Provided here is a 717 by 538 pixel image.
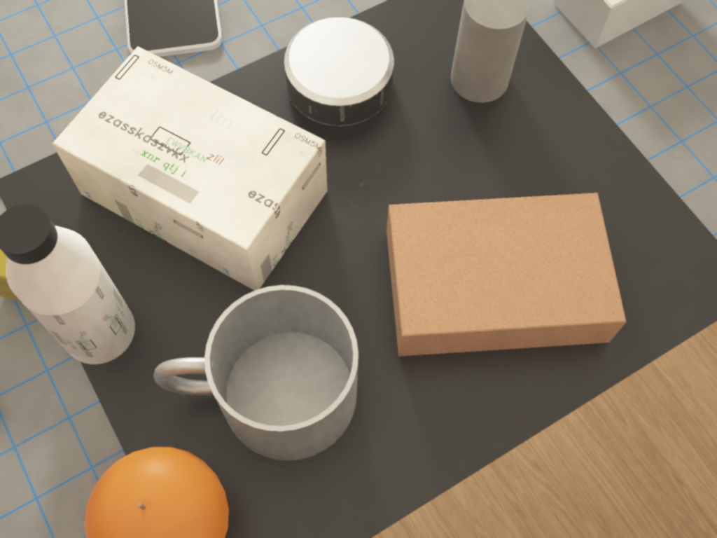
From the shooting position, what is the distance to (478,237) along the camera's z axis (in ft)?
1.88

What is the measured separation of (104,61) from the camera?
0.68m

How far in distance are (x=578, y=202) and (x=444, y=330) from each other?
13.7 centimetres

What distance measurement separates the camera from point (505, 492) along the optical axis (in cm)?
138.1

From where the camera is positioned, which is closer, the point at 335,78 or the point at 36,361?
the point at 36,361

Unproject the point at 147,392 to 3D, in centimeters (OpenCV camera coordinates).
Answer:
(-14.3, 8.4, 56.6)

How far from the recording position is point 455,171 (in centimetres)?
64.2

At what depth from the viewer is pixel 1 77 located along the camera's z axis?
676 mm

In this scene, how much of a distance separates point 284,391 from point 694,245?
0.32 metres

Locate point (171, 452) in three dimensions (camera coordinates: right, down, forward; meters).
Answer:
(-0.110, 0.108, 0.492)

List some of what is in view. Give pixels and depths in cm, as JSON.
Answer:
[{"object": "can", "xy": [339, 71], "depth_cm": 63.8}, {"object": "bottle", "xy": [64, 286], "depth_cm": 47.3}]

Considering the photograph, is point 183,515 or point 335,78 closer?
point 183,515

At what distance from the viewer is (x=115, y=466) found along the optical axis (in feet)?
1.59

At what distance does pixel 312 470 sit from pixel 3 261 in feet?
0.82

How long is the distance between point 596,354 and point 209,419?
0.27 metres

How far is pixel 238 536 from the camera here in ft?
1.73

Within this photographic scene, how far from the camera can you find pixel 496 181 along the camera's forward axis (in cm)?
63.9

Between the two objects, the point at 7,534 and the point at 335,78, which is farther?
the point at 335,78
